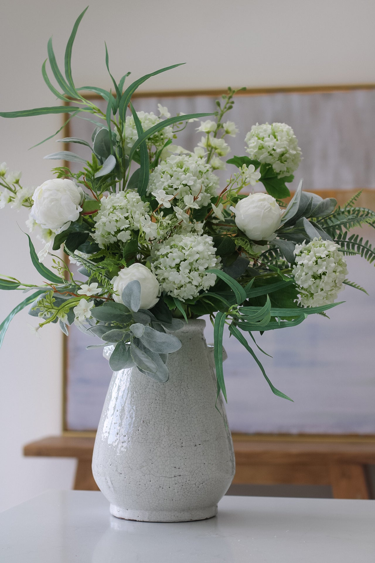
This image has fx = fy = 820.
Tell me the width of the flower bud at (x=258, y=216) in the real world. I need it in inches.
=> Close to 2.6in.
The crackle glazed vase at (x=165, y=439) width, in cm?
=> Something like 19.2cm.
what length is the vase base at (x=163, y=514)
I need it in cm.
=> My estimate is 14.9cm.
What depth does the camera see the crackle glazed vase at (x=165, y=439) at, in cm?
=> The crackle glazed vase at (x=165, y=439) sits about 113.7cm away.
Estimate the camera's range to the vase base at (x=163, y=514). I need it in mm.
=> I'd estimate 1152mm.
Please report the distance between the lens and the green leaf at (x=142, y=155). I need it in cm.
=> Looks like 115.8cm.
